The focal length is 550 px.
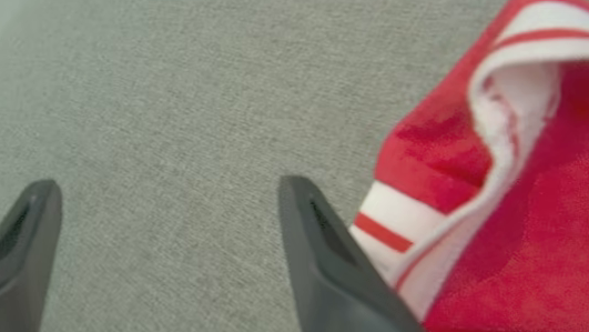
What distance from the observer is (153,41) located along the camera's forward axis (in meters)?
0.306

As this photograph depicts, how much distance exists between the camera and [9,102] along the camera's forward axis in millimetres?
367

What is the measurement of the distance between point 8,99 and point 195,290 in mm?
249

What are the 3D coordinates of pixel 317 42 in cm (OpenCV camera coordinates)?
(1.0, -5.3, 24.7)

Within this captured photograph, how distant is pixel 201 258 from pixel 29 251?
14.6 centimetres

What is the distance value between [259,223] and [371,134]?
2.09 inches

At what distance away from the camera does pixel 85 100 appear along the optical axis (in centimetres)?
31.4

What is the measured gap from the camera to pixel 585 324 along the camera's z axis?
0.503 ft

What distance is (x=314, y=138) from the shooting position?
22.4 cm

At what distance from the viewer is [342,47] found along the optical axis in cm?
23.9

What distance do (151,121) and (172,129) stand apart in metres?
0.017

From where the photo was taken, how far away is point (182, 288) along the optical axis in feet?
0.729

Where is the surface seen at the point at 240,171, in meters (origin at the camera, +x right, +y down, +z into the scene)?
(-0.023, 0.003, 0.234)

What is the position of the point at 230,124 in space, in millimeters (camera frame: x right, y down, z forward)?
(-28, -18, 248)

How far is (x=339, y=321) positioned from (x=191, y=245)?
15.3 cm

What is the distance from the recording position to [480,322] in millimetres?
161

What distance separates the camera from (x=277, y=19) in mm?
266

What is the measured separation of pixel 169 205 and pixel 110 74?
0.114 m
